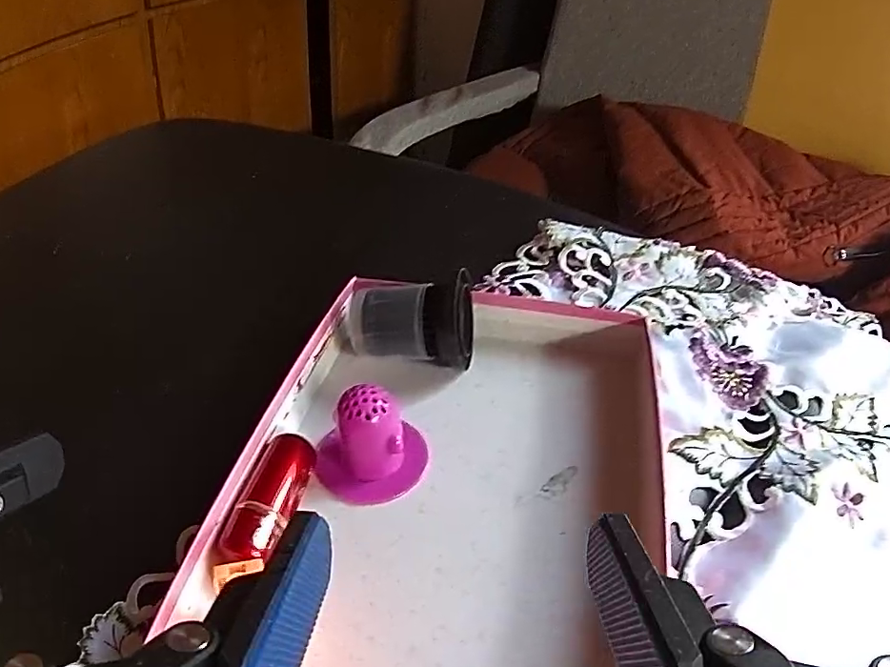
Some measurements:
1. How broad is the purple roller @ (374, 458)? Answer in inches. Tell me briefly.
The breadth of the purple roller @ (374, 458) is about 2.0 in.
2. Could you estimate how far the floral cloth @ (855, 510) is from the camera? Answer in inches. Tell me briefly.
From the lens, the floral cloth @ (855, 510) is about 10.7 in away.
